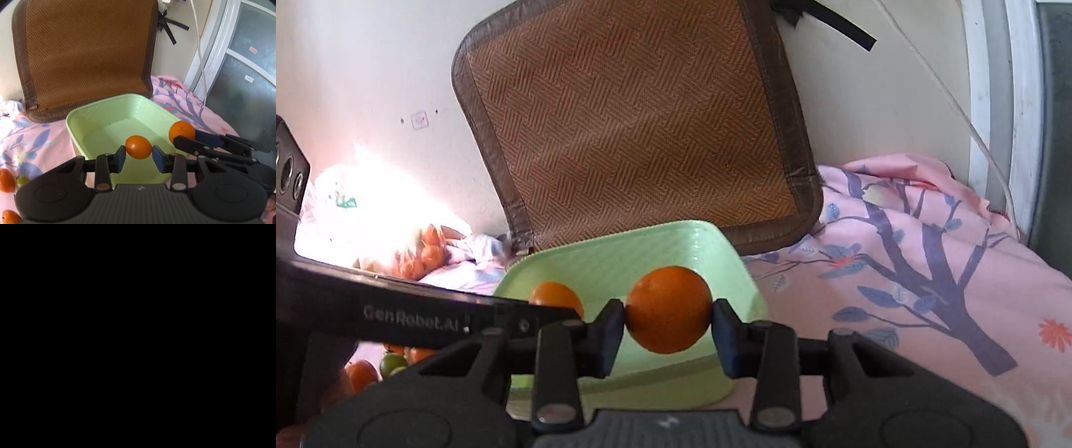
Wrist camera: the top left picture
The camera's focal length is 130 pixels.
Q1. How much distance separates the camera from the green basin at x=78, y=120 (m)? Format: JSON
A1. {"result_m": 0.193}

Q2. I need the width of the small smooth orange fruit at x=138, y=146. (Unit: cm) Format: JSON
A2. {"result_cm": 2.9}

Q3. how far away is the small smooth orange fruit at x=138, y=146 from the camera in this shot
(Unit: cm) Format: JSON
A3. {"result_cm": 13.4}

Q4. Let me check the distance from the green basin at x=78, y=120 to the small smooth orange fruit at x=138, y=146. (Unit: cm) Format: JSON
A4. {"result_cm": 11.9}

